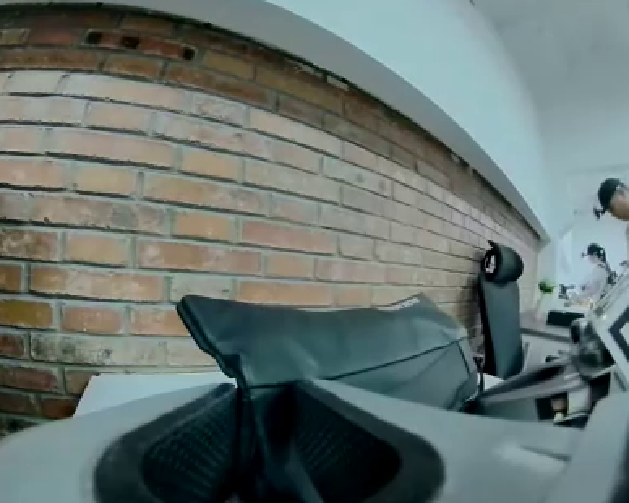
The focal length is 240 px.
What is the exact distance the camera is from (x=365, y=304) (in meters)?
0.621

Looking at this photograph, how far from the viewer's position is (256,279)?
453 millimetres

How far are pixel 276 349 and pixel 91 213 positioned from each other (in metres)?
0.393

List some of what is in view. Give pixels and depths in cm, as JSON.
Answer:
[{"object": "black bag", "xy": [352, 344], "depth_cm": 13.7}]

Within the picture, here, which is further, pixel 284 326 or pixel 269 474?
pixel 284 326

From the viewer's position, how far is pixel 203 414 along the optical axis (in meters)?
0.065

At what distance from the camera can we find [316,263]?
1.752 feet

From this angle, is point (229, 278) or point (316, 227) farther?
point (316, 227)

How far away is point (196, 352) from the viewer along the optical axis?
38.4 cm

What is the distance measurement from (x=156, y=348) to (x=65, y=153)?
0.369 metres

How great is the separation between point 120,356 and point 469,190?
4.204 feet

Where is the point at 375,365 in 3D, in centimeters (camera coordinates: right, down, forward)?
(3.8, 6.7, 13.8)

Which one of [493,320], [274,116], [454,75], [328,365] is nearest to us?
[328,365]

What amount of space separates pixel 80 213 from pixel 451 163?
1130 millimetres

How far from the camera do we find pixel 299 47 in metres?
0.439

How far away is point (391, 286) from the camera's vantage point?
26.77 inches

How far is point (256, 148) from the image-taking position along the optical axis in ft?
1.492

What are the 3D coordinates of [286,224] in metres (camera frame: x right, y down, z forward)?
(-0.056, -0.055, 0.491)
